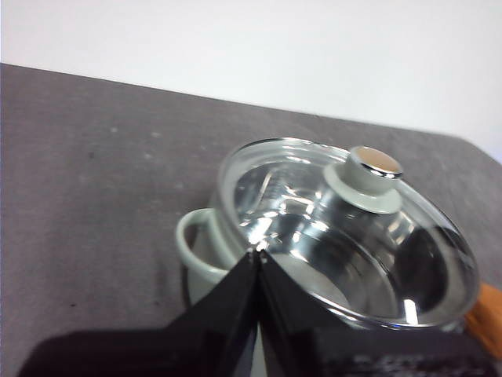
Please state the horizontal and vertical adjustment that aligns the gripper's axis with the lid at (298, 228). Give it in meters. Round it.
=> Right by 0.05m and down by 0.12m.
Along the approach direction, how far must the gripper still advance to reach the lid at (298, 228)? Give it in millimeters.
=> 259mm.
